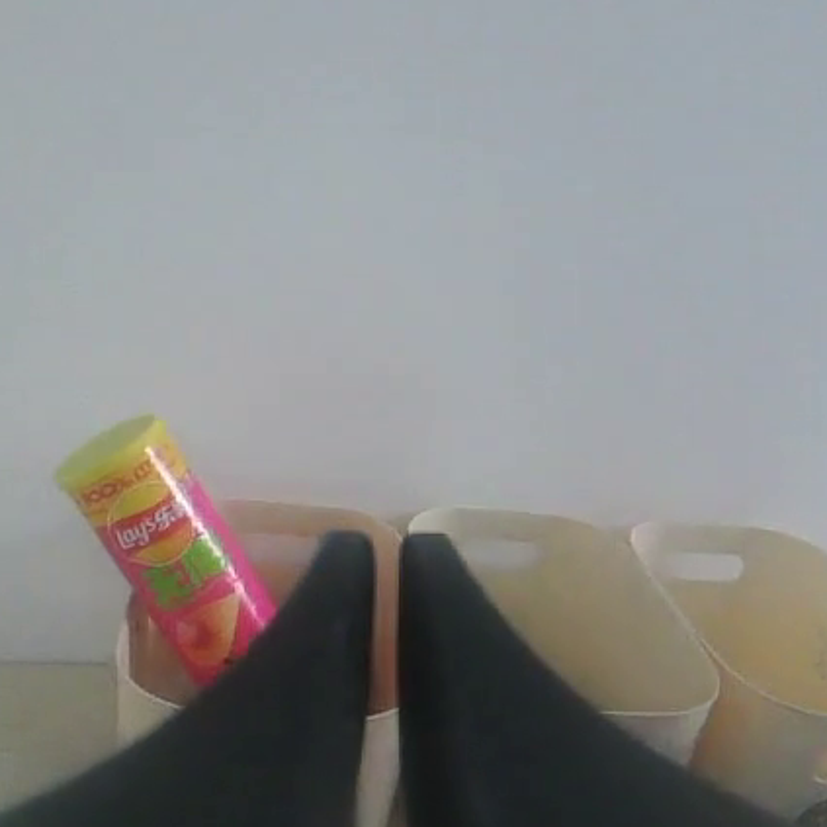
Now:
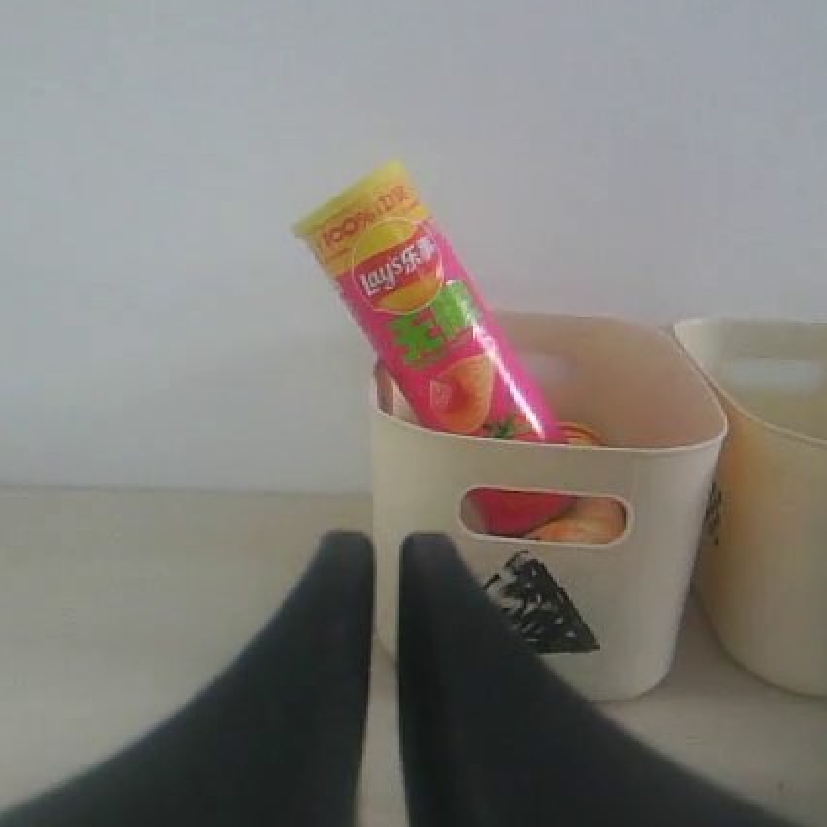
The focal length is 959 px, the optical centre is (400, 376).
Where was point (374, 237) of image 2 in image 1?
[130, 500]
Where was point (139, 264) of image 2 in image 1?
out of view
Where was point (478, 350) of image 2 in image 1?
[223, 593]
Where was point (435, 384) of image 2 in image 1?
[182, 624]
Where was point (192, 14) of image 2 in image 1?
out of view
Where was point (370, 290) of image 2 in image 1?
[125, 544]
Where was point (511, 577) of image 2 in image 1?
hidden
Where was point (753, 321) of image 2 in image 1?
[477, 514]
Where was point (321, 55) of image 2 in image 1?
[91, 282]
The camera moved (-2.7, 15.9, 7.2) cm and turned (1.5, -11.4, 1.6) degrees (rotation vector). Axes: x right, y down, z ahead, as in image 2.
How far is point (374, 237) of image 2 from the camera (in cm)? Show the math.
Same point in image 1: (130, 500)
Lens distortion: small
Corrected for the turn = (130, 500) rotated by (-1.5, 11.4, -1.6) degrees = (331, 526)
Parallax in y = 526 - 237 = 289 px
Pixels from centre = 526 - 376 = 150 px
Depth = (focal length * move down - pixels from centre * move ahead) / parallax = (959 * 15.9 - 150 * 7.2) / 289 = (15248.1 - 1080) / 289 = 14168.1 / 289 = 49.0 cm
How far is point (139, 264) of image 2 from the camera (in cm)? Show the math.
Same point in image 1: out of view, so can't triangulate
Estimated depth ≈ 64.8 cm
